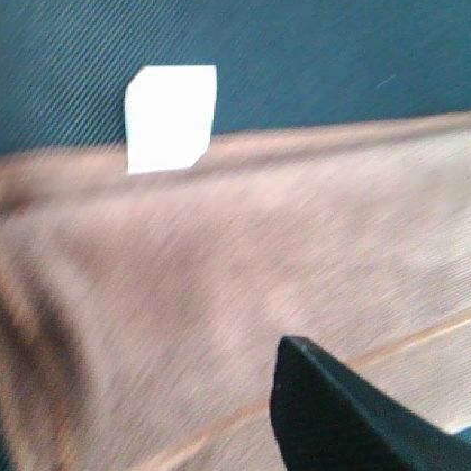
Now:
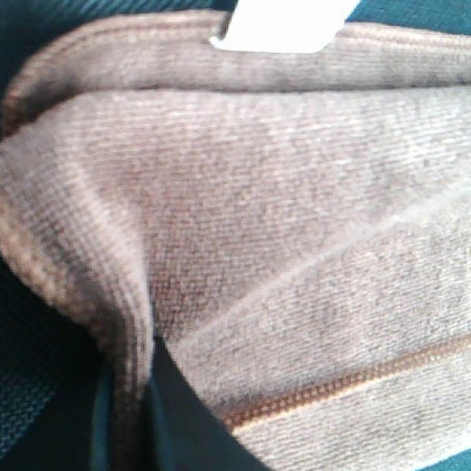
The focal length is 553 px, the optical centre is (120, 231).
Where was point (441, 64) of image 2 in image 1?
[314, 145]
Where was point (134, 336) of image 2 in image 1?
moved
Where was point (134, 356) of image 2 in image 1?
moved
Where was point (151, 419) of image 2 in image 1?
on the gripper
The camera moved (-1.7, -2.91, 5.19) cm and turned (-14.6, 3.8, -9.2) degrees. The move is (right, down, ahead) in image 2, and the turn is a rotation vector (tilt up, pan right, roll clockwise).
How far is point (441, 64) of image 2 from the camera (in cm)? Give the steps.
Match in image 1: (314, 145)
Lens distortion: small
Corrected for the turn = (314, 145) rotated by (14.6, -3.8, 9.2) degrees = (309, 28)
Shift in x = 309 - 441 = -132 px
Pixels from centre = 309 - 120 = 189 px
Depth = (focal length * move right - pixels from centre * move ahead) / shift = (553 * (-1.7) - 189 * 5.19) / (-132) = (-940.1 - 980.91) / (-132) = -1921.01 / (-132) = 14.6 cm
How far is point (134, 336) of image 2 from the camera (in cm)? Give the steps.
Match in image 1: it moved, so can't triangulate
Depth by eye ≈ 10.1 cm
